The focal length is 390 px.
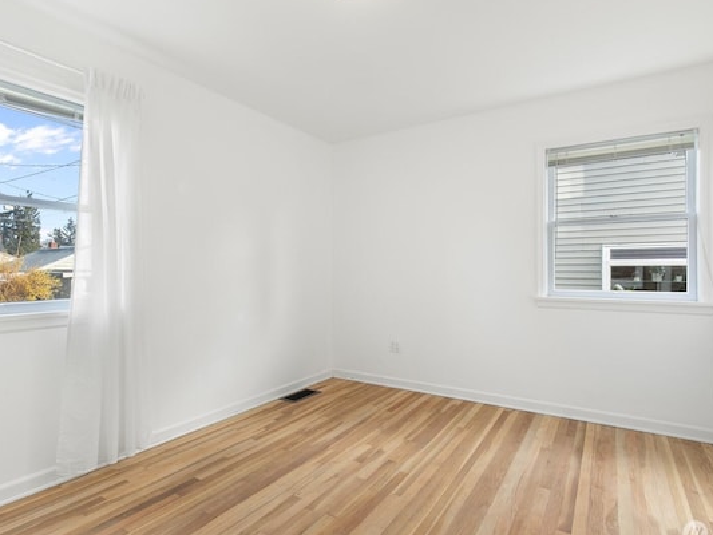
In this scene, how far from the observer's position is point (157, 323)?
9.40ft

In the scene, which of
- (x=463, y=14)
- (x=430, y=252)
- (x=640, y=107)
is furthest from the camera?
(x=430, y=252)

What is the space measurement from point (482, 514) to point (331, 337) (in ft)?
9.16

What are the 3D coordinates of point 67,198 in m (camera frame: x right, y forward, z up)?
(-1.77, 2.49, 0.42)

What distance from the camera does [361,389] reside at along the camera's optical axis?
158 inches

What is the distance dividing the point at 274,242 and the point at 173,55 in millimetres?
1694

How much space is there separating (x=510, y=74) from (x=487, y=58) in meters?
0.32

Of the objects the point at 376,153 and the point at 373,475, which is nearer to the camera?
the point at 373,475

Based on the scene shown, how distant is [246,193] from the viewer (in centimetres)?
352

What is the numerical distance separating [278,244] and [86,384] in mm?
1933

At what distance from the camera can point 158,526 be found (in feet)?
6.38

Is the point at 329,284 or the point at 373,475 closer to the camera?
the point at 373,475

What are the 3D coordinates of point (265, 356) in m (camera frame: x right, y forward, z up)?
(-0.85, 3.71, -0.84)

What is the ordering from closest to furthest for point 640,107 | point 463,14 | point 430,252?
point 463,14 → point 640,107 → point 430,252

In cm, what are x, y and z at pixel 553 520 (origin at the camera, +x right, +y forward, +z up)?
(98, 188, -126)

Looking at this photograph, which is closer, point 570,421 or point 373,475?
point 373,475

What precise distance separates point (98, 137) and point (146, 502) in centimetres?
212

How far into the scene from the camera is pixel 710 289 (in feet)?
8.63

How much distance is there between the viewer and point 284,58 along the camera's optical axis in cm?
272

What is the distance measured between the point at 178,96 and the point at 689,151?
3868 mm

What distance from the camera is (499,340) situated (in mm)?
3476

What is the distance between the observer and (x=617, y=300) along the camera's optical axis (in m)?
2.93

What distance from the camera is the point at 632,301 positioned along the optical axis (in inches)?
113
